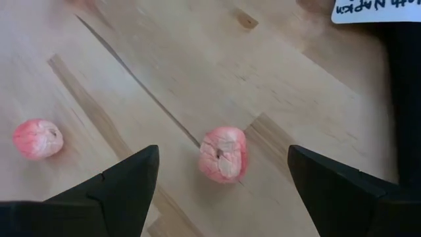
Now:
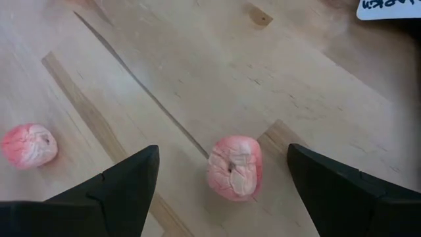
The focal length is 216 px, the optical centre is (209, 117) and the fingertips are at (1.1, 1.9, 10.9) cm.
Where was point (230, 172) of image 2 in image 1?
[218, 158]
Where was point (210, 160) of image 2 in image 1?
[201, 149]
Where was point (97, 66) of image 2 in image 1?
[99, 67]
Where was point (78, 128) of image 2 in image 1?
[83, 123]
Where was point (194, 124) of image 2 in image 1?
[187, 117]
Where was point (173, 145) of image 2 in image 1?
[169, 137]
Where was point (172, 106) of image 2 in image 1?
[168, 102]
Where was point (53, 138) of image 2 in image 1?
[59, 132]
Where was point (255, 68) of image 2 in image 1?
[241, 66]
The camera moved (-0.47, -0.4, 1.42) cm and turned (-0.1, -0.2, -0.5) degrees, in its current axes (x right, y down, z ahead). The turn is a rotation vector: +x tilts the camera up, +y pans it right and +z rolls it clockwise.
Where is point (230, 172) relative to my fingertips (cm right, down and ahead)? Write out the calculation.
Match in image 1: (218, 158)
Lens distortion: small
Without the rotation = (218, 158) rotated by (0.1, 0.2, 0.5) degrees = (218, 158)
Disparity in y = 158 - 172 = -14 px
Pixels from centre = 158 - 117 = 41 px
Depth = (focal length * move down - pixels from centre * move ahead) / disparity = (216 * (-0.4) - 41 * 1.42) / (-14) = (-86.4 - 58.22) / (-14) = -144.62 / (-14) = 10.3 cm
Right of the camera = (x - centre x) * depth / focal length = (230 - 209) * 10.3 / 216 = 1.0 cm
Down from the camera = (y - centre y) * depth / focal length = (172 - 117) * 10.3 / 216 = 2.6 cm
From the fingertips = (right, down, depth) - fingertips = (1.0, 2.6, 10.3) - (1.1, 1.9, 10.9) = (-0.1, 0.7, -0.6) cm
If I closed now, would that point be between the fingertips? yes
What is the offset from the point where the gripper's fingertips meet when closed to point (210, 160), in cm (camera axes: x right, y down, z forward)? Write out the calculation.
Match in image 1: (201, 149)
Lens distortion: small, but the point shifts too little to triangulate reliably
Estimated depth ≈ 10.8 cm
Right of the camera = (x - centre x) * depth / focal length = (210 - 209) * 10.8 / 216 = 0.1 cm
Down from the camera = (y - centre y) * depth / focal length = (160 - 117) * 10.8 / 216 = 2.2 cm
From the fingertips = (right, down, depth) - fingertips = (0.1, 2.2, 10.8) - (1.1, 1.9, 10.9) = (-1.0, 0.3, -0.1) cm
If I closed now, would that point be between the fingertips? yes
